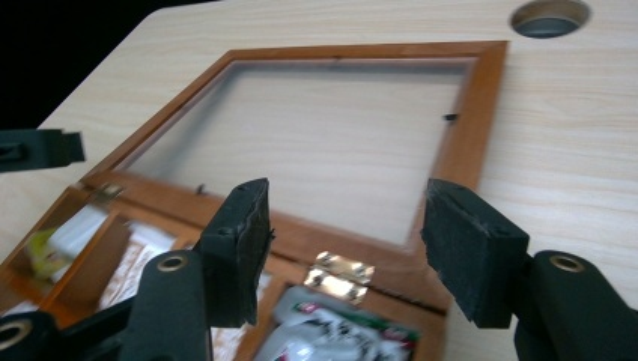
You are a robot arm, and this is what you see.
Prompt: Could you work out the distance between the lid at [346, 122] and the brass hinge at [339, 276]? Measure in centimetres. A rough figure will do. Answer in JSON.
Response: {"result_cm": 14}

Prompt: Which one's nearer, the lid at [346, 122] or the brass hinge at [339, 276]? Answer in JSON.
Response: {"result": "brass hinge"}

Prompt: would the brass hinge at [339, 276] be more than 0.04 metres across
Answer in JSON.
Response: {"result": false}

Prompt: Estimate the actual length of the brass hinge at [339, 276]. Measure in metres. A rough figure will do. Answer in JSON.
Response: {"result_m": 0.02}

